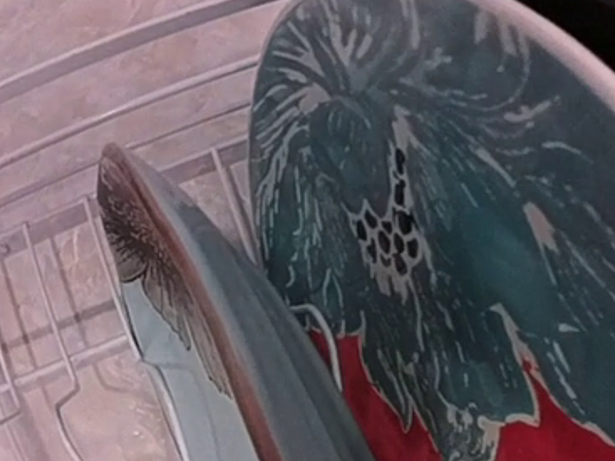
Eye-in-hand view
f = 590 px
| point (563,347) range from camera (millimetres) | 112 |
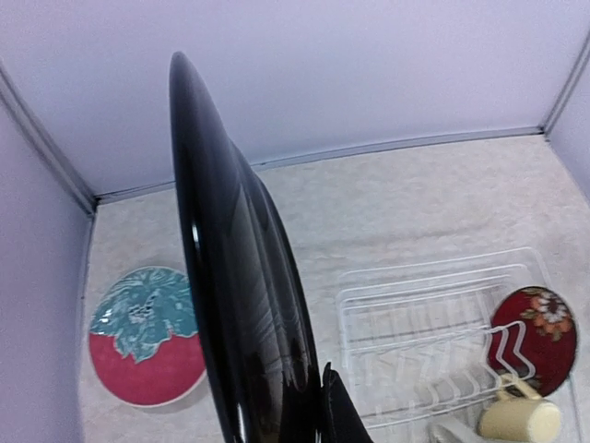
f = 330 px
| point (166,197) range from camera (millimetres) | 606 |
